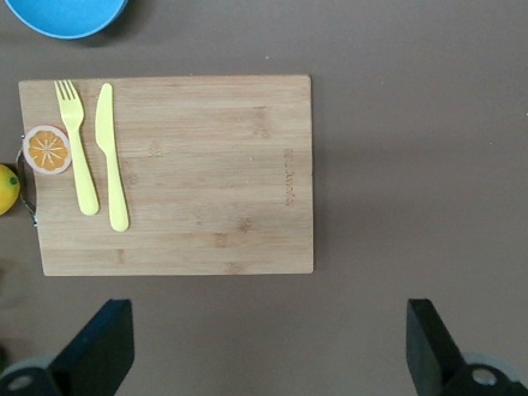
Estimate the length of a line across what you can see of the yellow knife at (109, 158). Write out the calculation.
Real size: about 16.6 cm
Edge pixels: (101, 89), (118, 230)
Apparent size = sqrt((118 - 101)^2 + (230 - 89)^2) = 142 px
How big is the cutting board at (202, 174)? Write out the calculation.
Real size: about 32.3 cm
Edge pixels: (34, 176), (311, 174)
Apparent size = sqrt((311 - 34)^2 + (176 - 174)^2) = 277 px
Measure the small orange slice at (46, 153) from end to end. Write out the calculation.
Real size: about 5.8 cm
Edge pixels: (46, 125), (46, 174)
Apparent size = 174 - 125 = 49 px
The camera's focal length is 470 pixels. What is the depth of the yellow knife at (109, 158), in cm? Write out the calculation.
Depth = focal length * real size / apparent size = 470 * 16.6 / 142 = 54.9 cm
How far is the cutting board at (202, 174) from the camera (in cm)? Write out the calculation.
Depth = focal length * real size / apparent size = 470 * 32.3 / 277 = 54.8 cm
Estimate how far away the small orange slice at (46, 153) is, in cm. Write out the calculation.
Depth = focal length * real size / apparent size = 470 * 5.8 / 49 = 55.6 cm
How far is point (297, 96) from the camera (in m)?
0.521
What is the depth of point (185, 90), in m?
0.521
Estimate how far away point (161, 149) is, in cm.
53.2
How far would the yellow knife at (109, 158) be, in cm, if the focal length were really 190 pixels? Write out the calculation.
Depth = focal length * real size / apparent size = 190 * 16.6 / 142 = 22.2 cm
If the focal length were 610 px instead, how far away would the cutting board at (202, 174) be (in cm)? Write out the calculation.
Depth = focal length * real size / apparent size = 610 * 32.3 / 277 = 71.1 cm
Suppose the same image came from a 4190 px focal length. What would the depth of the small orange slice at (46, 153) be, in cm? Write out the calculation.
Depth = focal length * real size / apparent size = 4190 * 5.8 / 49 = 496.0 cm
